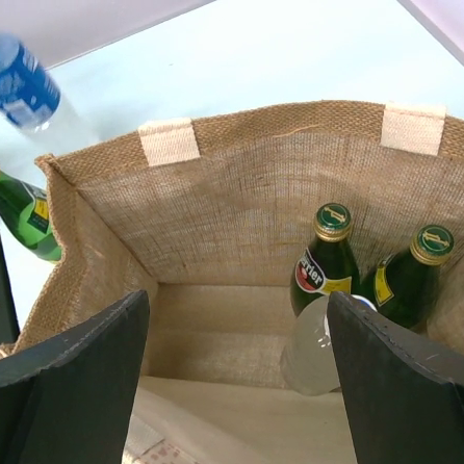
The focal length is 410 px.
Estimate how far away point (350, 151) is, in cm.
29.9
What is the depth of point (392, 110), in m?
0.260
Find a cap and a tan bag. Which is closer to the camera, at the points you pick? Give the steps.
Cap: pixel (431, 247), depth ≈ 28.9 cm
Tan bag: pixel (192, 212), depth ≈ 36.1 cm
Compare the depths: 28.9 < 36.1
Answer: cap
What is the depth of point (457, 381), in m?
0.068
